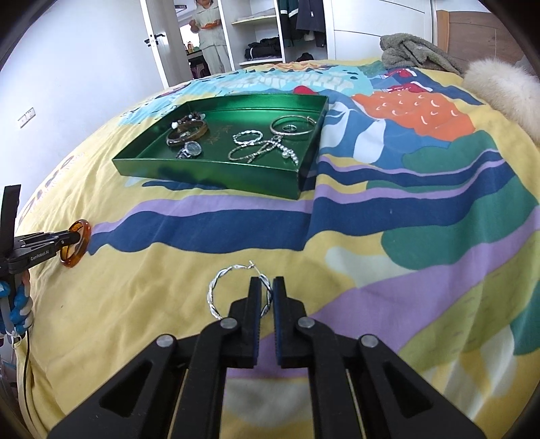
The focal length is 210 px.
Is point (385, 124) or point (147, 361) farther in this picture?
point (385, 124)

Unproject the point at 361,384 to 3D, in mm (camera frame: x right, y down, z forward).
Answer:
(30, 51, 47)

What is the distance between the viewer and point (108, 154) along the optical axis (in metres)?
0.366

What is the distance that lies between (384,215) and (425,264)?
0.051m

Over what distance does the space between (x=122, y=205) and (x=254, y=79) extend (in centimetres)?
52.9

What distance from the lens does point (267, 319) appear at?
0.392 ft

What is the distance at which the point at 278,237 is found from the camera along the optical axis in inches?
6.45

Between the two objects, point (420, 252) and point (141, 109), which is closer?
point (420, 252)

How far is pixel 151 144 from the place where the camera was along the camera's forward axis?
32.2cm

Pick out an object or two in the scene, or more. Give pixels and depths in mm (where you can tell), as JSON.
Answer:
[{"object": "silver hoop", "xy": [236, 290]}, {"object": "green tray", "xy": [209, 169], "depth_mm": 198}]

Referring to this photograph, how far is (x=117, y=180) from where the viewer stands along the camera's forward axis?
0.892ft

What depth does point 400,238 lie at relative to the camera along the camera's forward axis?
0.130 m

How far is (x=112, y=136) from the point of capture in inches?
17.54

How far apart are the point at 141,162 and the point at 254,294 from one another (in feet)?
0.795

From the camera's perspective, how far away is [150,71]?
155.7 centimetres

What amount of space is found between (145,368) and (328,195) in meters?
0.161

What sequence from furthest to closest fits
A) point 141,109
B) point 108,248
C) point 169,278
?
point 141,109
point 108,248
point 169,278

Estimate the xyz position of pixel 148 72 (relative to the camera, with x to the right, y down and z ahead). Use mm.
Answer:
(-1325, -1730, 1533)
